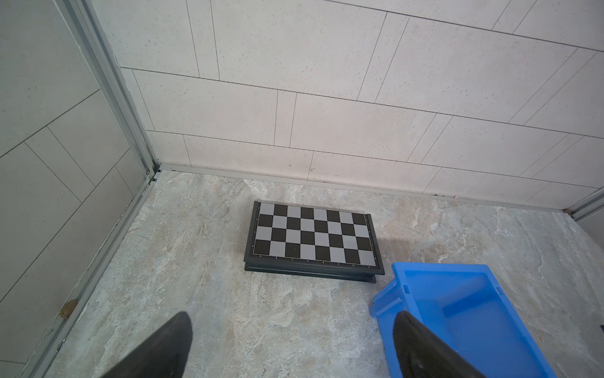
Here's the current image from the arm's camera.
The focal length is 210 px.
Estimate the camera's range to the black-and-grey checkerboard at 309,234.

396 mm

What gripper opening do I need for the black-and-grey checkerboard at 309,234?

103 mm

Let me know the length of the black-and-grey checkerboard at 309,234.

217 mm

